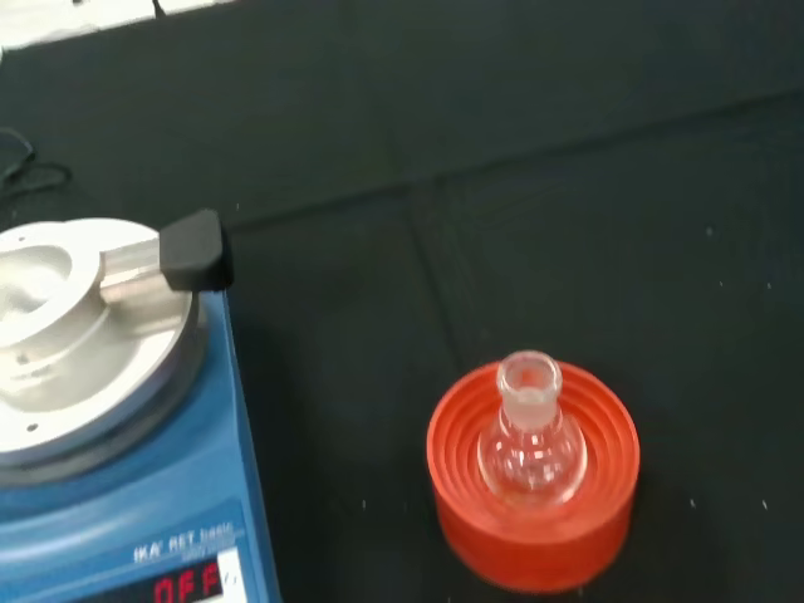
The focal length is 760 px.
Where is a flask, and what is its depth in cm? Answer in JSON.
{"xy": [533, 439], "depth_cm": 33.1}
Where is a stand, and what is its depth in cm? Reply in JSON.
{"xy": [538, 534], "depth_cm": 32.1}
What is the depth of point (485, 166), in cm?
56.0
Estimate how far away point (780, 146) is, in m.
0.538
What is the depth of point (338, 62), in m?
0.677
